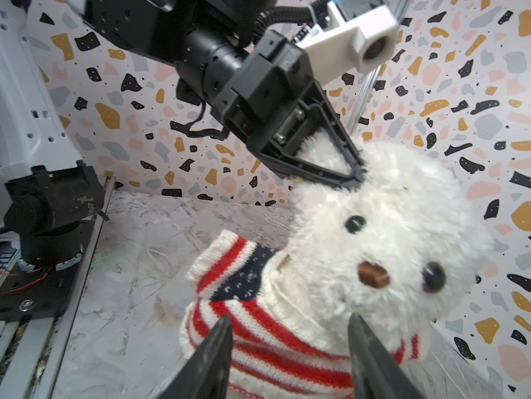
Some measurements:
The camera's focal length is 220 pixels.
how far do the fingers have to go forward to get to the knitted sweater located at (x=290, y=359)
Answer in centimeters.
~1.5 cm
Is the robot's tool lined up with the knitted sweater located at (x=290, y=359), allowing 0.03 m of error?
no
